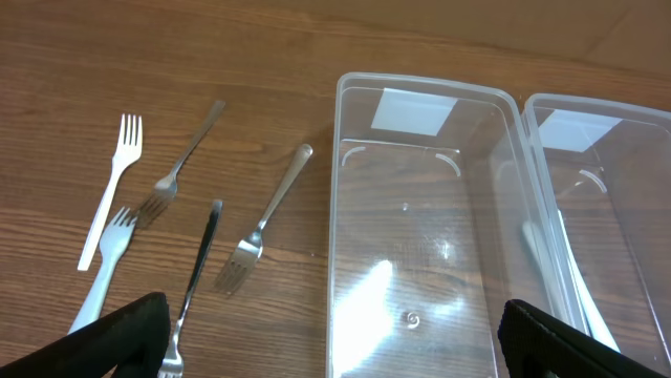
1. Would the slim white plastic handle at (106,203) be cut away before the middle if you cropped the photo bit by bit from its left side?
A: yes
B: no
A
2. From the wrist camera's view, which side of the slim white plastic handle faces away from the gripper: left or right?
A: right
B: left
B
